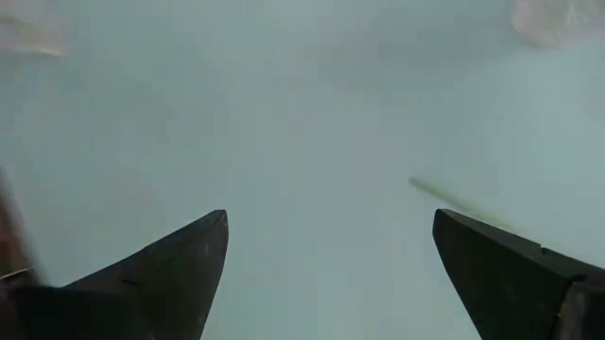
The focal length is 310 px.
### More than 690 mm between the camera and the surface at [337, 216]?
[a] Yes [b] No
[b]

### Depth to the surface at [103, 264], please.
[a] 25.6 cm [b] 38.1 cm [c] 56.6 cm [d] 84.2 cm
[b]

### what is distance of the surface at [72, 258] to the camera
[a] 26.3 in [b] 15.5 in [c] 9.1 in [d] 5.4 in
[b]

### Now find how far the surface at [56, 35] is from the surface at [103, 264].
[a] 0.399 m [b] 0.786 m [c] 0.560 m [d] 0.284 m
[d]

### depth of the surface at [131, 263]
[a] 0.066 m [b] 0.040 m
[a]

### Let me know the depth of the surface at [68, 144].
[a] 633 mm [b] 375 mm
[b]

